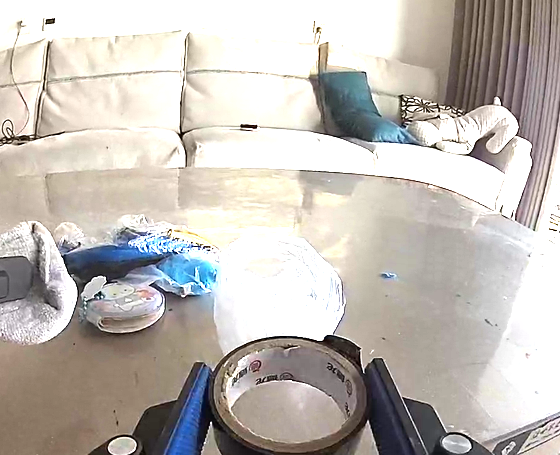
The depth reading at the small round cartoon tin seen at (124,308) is 8.9 inches.
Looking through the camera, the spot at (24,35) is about 64.6 inches away.
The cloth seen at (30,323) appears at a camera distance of 5.2 inches.
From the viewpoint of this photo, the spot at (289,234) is 16.9 inches away.
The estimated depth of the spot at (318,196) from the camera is 24.1 inches.
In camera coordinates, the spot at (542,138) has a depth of 68.4 inches.
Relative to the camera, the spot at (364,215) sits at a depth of 20.9 inches.
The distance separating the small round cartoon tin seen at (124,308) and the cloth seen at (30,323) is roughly 3.8 inches.
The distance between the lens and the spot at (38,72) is 60.9 inches.
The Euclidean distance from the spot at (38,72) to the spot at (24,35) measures 16.5 inches.
